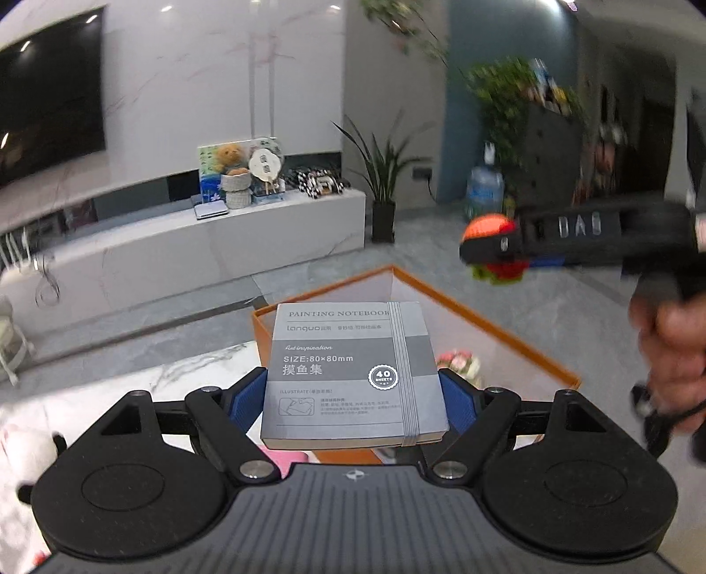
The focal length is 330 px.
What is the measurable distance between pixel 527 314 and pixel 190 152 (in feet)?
5.489

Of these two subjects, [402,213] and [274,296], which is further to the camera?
[402,213]

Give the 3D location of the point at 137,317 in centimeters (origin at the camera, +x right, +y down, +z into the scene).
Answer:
(-92.1, 9.4, 117.6)

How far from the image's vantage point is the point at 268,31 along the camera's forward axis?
1.156m

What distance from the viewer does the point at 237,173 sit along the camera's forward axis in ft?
4.364

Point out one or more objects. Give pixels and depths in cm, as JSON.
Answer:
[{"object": "painting notebook", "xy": [351, 375], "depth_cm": 13.8}, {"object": "container", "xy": [471, 333], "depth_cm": 37.0}, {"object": "marble table", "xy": [194, 371], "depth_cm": 42.3}]

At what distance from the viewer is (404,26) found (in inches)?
57.12

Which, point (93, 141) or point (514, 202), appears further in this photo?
point (514, 202)

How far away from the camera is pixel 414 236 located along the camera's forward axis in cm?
192.5

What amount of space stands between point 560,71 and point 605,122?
1.658 metres

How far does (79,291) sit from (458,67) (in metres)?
2.523

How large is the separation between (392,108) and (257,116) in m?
0.795

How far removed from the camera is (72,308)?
1.049m

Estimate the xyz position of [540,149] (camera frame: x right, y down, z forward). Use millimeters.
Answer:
(1428, -1115, 2062)

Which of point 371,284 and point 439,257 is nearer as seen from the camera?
point 371,284

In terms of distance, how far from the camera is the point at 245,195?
138.8 cm

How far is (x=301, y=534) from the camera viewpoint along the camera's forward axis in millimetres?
45

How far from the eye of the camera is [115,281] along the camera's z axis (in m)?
1.134
